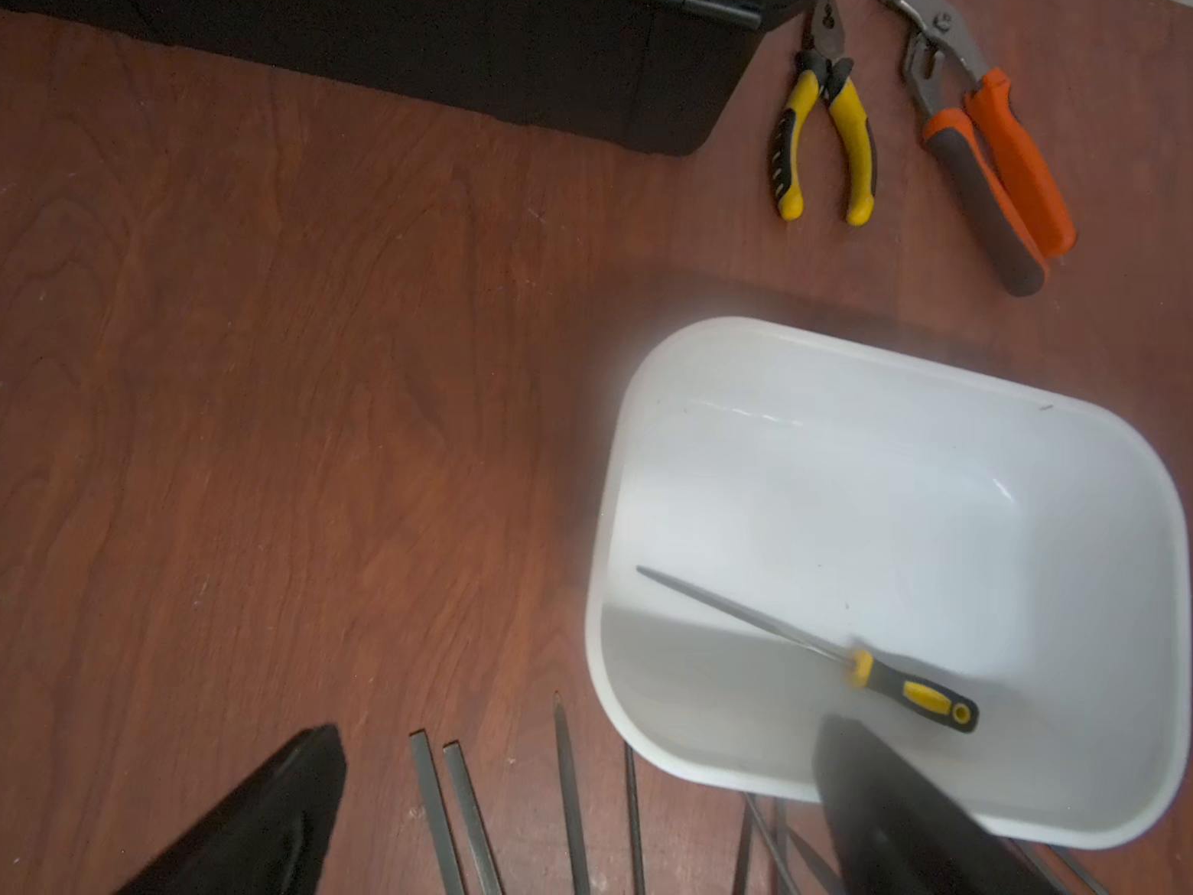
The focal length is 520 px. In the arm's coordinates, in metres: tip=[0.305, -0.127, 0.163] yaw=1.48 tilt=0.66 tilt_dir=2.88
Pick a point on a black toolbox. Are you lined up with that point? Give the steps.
Black toolbox: at (612, 58)
Where the gripper would land if lowered vertically: (541, 626)
Gap right in the image ~ 0.024 m
Gap up in the image ~ 0.229 m
Image right, in the arm's axes = (cos(yaw), sin(yaw)) = (cos(1.48), sin(1.48)) = (0.091, 0.996)
Image up, in the arm's axes = (-sin(yaw), cos(yaw)) = (-0.996, 0.091)
Move = gap right * image right + gap up * image up = 0.024 * (0.091, 0.996) + 0.229 * (-0.996, 0.091) = (-0.226, 0.045) m
New position = tip + move = (0.305, -0.127) + (-0.226, 0.045) = (0.079, -0.082) m
Length of the move = sqrt((-0.226)**2 + 0.045**2) = 0.230 m
Lined up (within 0.02 m)? 0.230 >= 0.02, so no
